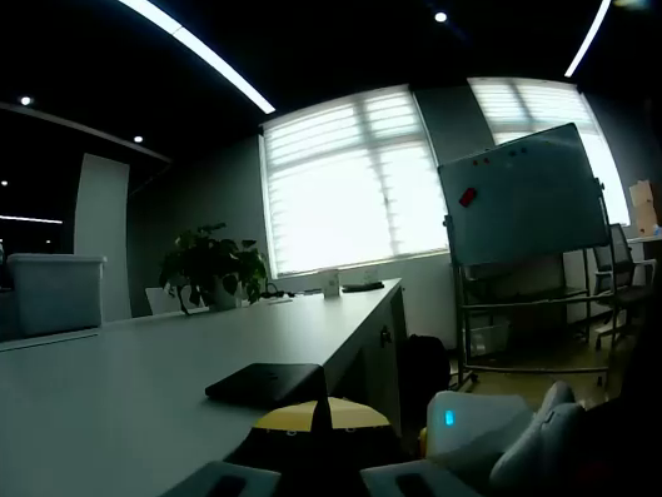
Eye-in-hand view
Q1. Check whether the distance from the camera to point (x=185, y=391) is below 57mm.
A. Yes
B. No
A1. B

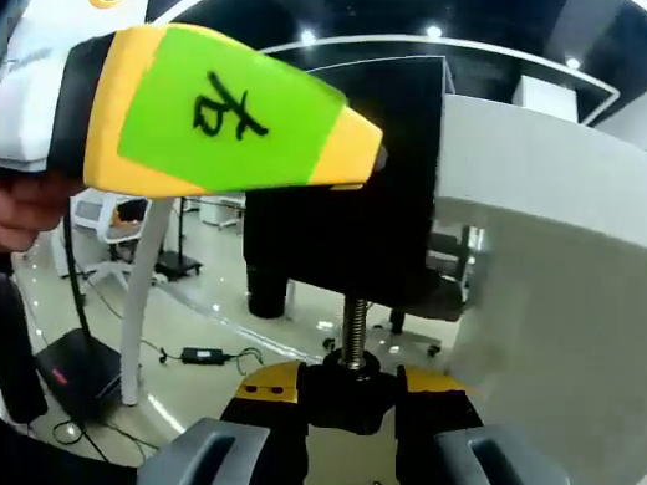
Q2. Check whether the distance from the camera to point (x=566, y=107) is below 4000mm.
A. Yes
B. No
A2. A

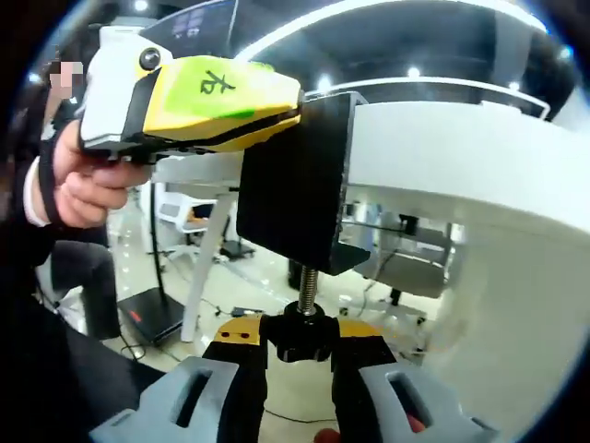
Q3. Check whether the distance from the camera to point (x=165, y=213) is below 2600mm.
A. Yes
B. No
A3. A

